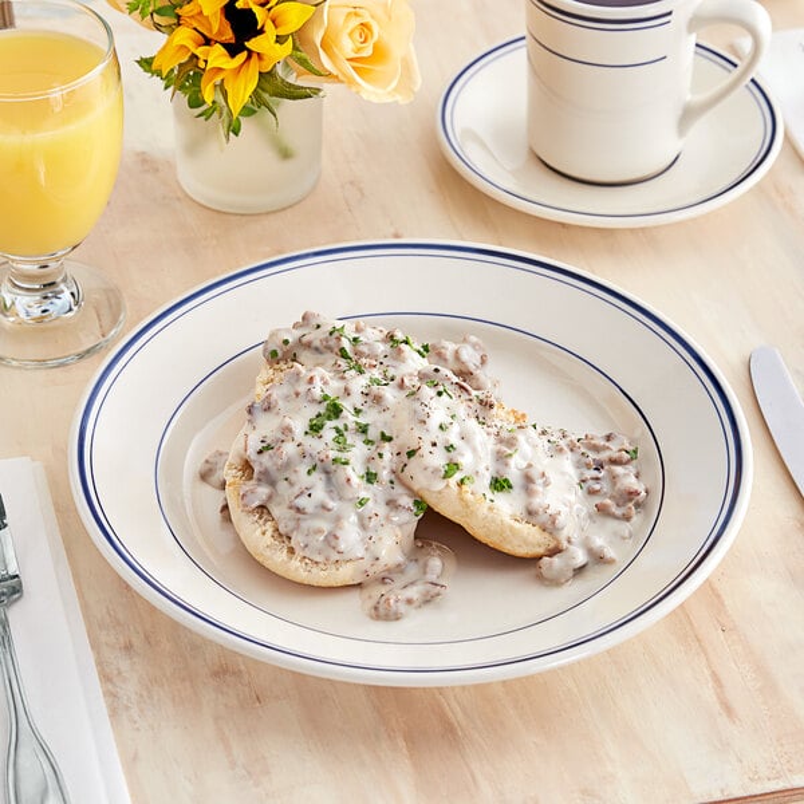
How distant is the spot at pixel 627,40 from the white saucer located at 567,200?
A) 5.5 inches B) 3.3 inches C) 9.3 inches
B
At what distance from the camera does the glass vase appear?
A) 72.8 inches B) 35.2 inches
B
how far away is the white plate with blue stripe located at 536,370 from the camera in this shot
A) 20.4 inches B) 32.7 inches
B
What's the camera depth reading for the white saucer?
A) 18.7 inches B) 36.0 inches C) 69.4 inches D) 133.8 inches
B
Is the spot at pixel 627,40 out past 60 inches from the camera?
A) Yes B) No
B
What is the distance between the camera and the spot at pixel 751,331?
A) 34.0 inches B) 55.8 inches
A
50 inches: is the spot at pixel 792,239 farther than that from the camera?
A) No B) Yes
A
